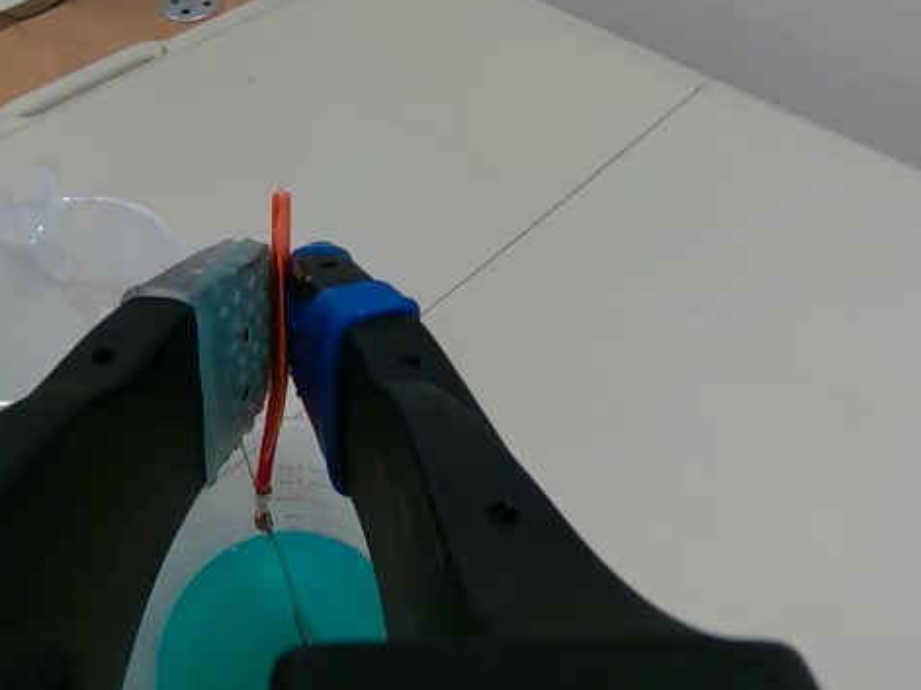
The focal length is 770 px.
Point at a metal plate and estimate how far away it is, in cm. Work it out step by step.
Pixel: (178, 6)
Edges: (161, 4), (219, 4)
Span in pixels = 219 - 161 = 58 px
Physical span ≈ 7.3 cm
Depth = focal length × physical span / span in pixels = 770 × 7.3 / 58 = 96.9 cm
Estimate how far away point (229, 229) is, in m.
0.395
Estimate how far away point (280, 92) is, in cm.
46.9
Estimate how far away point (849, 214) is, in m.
0.396
